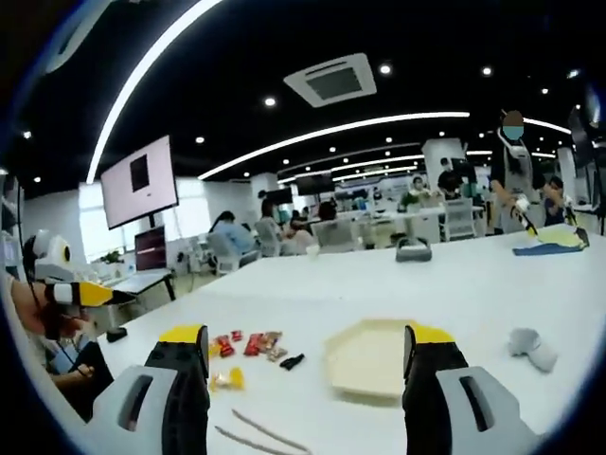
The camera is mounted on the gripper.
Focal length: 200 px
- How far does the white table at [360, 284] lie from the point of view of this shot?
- 67 cm
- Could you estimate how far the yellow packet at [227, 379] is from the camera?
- 27 cm
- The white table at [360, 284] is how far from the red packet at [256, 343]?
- 41 cm
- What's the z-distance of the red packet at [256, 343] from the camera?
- 40 cm
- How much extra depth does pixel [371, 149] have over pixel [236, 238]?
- 270 cm
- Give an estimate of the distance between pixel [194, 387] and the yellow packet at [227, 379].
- 32 cm
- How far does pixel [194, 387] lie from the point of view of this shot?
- 5 cm
